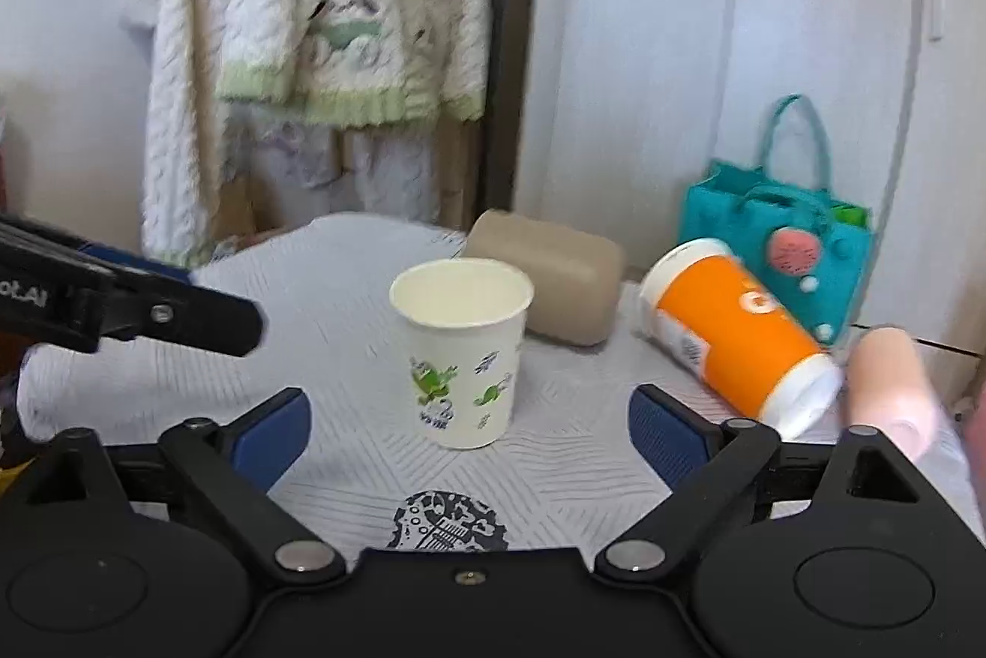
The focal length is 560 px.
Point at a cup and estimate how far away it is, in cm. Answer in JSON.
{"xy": [459, 353], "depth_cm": 24.7}
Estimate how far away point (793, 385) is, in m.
0.275
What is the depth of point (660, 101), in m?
0.916
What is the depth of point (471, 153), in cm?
126.6
